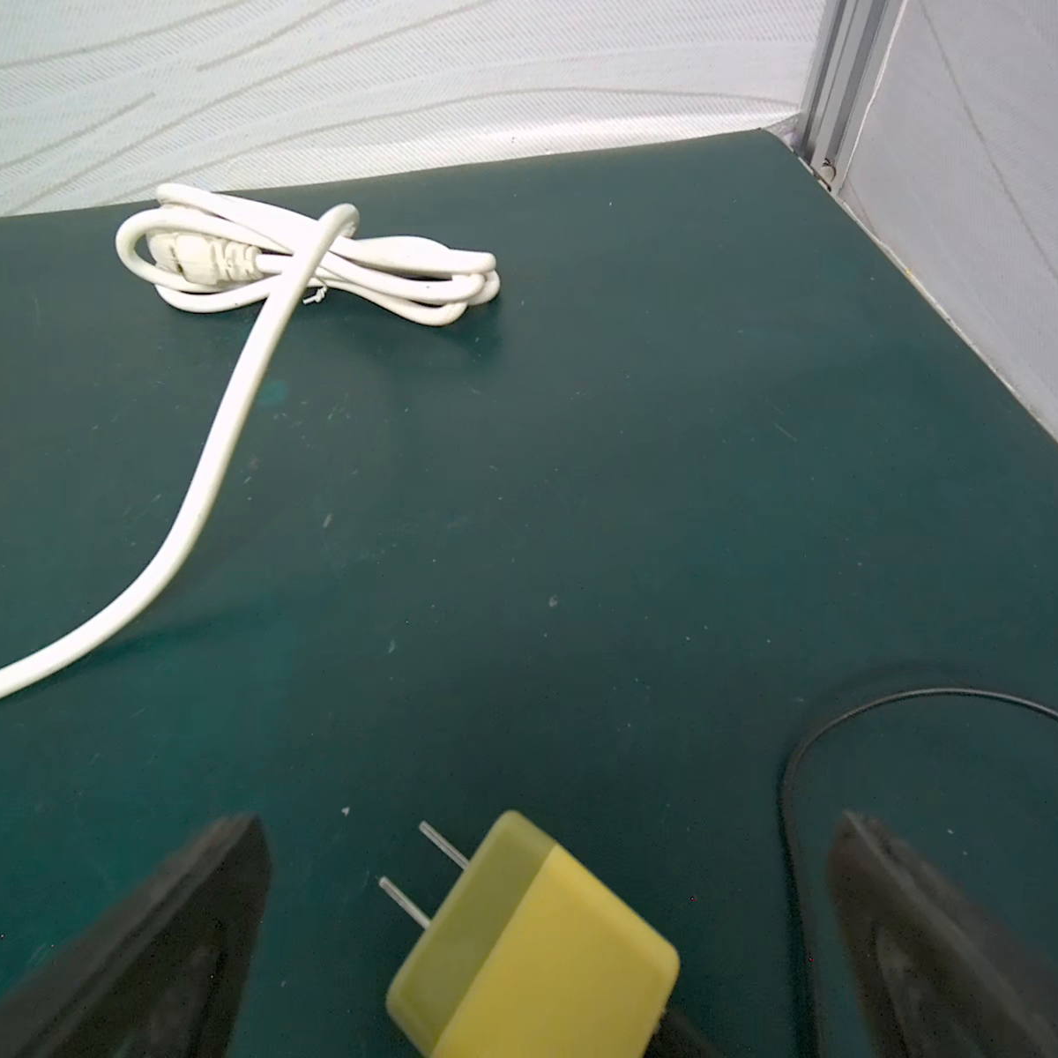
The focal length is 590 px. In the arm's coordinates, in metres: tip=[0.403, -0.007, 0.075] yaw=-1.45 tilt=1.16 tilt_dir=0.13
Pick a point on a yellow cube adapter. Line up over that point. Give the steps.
Yellow cube adapter: pixel (532, 972)
Spot straight below the gripper: (529, 900)
Gap right in the picture ≈ 0.001 m
Gap up in the picture ≈ -0.011 m
Picture right, in the arm's axes = (cos(yaw), sin(yaw)) = (cos(-1.45), sin(-1.45)) = (0.121, -0.993)
Picture up, in the arm's axes = (-sin(yaw), cos(yaw)) = (0.993, 0.121)
Move = gap right × picture right + gap up × picture up = 0.001 × (0.121, -0.993) + (-0.011) × (0.993, 0.121) = (-0.011, -0.002) m
Target = tip + move = (0.403, -0.007) + (-0.011, -0.002) = (0.392, -0.009) m
Length of the move = √((-0.011)² + (-0.002)²) = 0.011 m
Already lined up (within 0.02 m)? 0.011 < 0.02, so yes
